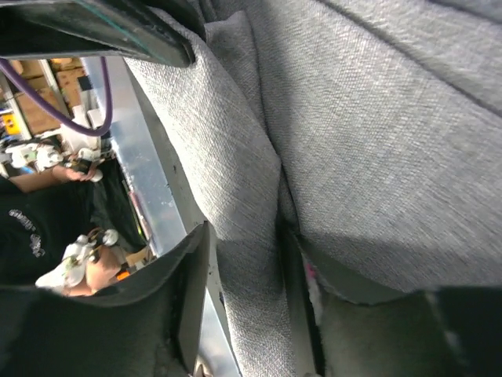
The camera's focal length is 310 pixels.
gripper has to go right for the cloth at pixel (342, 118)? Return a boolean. true
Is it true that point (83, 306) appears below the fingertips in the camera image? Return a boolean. true
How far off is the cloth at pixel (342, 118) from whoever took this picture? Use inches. 3.9
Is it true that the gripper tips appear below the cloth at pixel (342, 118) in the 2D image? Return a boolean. true
